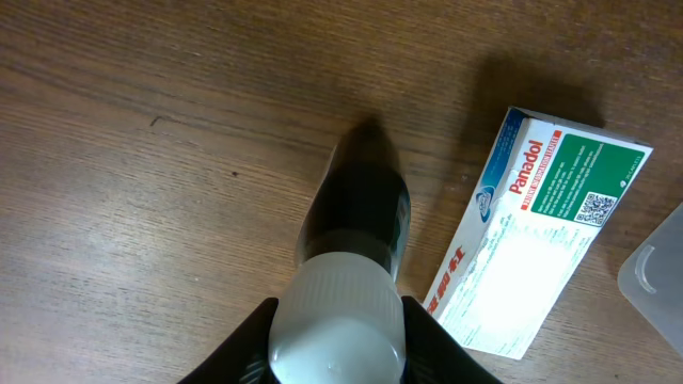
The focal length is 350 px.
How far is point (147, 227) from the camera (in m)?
0.194
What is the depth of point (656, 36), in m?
0.141
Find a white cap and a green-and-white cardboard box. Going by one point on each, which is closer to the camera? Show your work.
White cap: pixel (337, 332), depth: about 7.0 cm
Green-and-white cardboard box: pixel (562, 166), depth: about 13.5 cm
Compare the depths: 7.0 < 13.5
Closer: white cap
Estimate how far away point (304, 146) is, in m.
0.169
